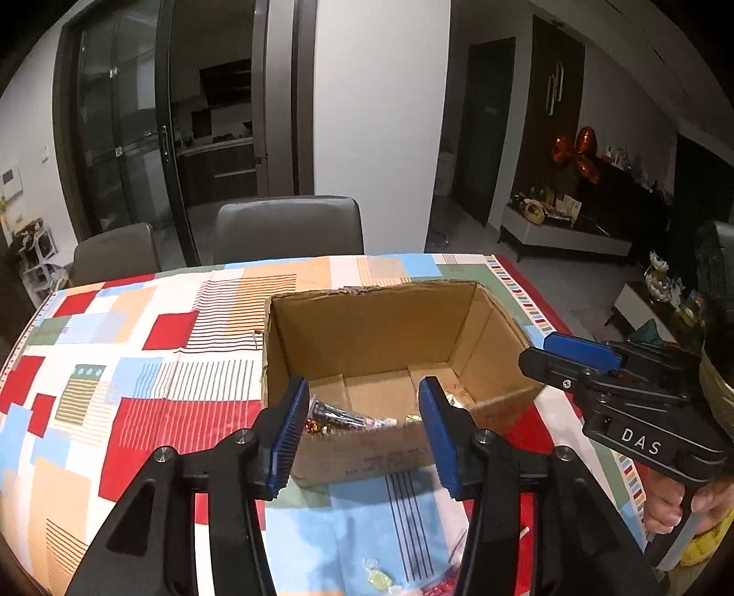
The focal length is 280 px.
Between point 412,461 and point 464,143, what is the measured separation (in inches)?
139.58

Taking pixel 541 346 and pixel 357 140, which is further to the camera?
pixel 357 140

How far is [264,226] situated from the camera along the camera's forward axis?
2.086 ft

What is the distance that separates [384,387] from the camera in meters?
0.363

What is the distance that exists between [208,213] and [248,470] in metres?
3.355

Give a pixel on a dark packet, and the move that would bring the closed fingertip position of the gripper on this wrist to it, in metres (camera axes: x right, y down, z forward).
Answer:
[340, 415], offset (-0.026, 0.080, 0.168)

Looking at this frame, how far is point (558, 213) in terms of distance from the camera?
196.4 cm

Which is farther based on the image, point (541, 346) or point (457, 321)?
point (541, 346)

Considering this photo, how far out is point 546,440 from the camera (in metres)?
0.300

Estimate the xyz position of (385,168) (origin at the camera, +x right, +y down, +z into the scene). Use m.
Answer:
(0.104, -0.681, 1.220)

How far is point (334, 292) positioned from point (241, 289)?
0.327 metres

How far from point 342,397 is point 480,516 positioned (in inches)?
12.05

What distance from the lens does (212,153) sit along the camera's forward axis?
251.3 centimetres

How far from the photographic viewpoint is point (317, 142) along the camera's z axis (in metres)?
1.090

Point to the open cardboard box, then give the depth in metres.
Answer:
(376, 330), 0.320 metres

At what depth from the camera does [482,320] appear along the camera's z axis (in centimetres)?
30.5

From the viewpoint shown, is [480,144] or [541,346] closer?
[541,346]

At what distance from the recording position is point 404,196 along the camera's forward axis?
1331 mm

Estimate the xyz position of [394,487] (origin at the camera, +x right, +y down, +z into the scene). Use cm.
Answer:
(3.4, 19.4, 26.8)
